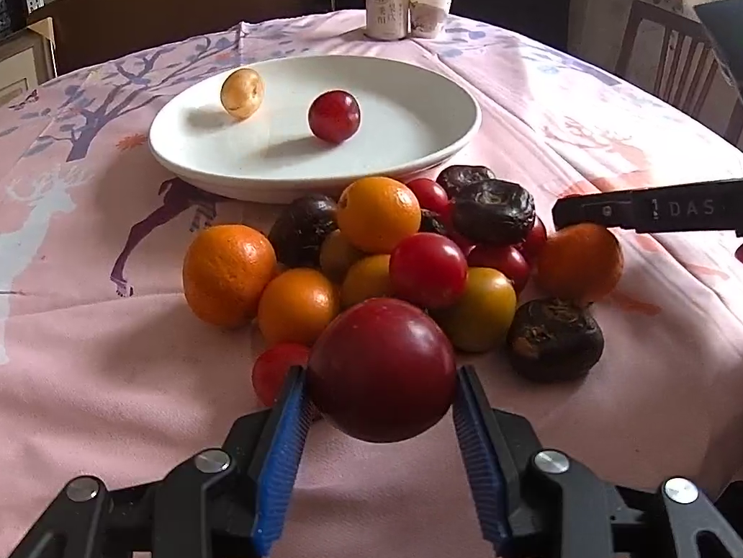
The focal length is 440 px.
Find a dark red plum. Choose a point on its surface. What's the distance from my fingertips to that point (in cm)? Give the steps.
Where the fingertips would meet: pixel (380, 385), depth ≈ 13.1 cm
Dark red plum: pixel (382, 368), depth ≈ 10.4 cm
Forward = object depth - fingertip depth = 10.4 - 13.1 = -2.7 cm
Right of the fingertips ≈ 0.1 cm
Down from the fingertips ≈ -1.1 cm
Total distance = √(forward² + right² + down²) = √((-2.7)² + 0.1² + (-1.1)²) = 2.9 cm
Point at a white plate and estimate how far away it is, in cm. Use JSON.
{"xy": [422, 134], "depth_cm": 34.5}
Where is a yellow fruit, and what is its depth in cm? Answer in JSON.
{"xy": [243, 92], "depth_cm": 35.2}
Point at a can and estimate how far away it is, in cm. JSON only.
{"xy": [386, 10], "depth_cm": 58.1}
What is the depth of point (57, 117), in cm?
43.3
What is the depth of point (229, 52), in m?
0.575
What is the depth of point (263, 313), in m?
0.181
